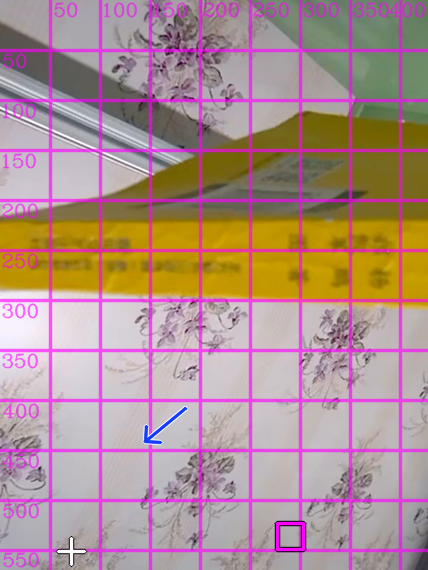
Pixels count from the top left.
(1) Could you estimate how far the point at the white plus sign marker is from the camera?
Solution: Seen from the camera, the point at the white plus sign marker lies at a depth of 0.650 metres.
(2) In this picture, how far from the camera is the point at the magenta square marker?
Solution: Looking through the camera, the point at the magenta square marker is about 0.792 metres away.
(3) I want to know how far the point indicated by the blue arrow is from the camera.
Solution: Looking through the camera, the point indicated by the blue arrow is about 0.650 metres away.
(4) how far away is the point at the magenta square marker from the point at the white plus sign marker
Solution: The distance from the point at the white plus sign marker to the point at the magenta square marker is 0.278 metres.
